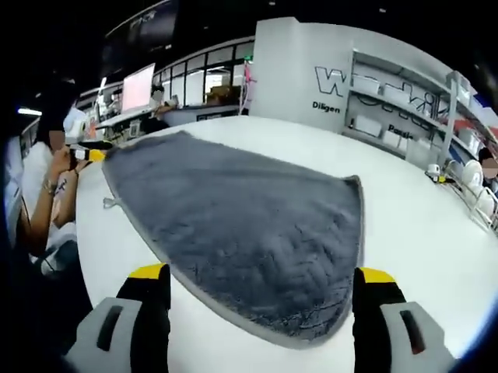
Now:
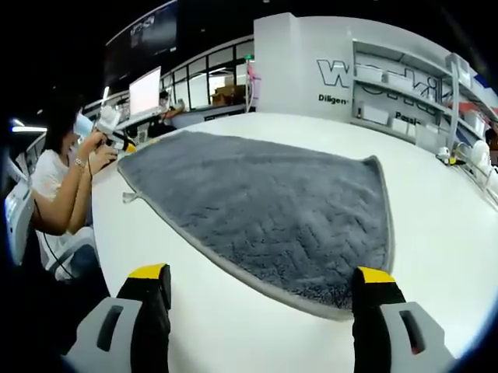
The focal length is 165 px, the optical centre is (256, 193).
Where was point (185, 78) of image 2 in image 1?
[183, 74]
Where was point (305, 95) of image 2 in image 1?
[299, 101]
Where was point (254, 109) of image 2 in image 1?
[247, 111]
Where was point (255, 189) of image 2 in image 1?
[226, 208]
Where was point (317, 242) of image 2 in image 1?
[278, 270]
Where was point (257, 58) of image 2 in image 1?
[255, 60]
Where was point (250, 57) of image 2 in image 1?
[250, 58]
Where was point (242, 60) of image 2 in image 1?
[241, 60]
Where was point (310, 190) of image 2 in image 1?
[282, 212]
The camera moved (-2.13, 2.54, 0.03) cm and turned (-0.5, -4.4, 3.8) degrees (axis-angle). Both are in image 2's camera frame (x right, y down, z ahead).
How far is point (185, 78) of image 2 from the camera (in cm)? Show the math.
Same point in image 1: (183, 74)
Lens distortion: too large to triangulate
Depth ~ 415.1 cm
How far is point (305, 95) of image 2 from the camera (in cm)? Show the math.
Same point in image 1: (299, 101)
Lens distortion: too large to triangulate
Depth ~ 228.2 cm
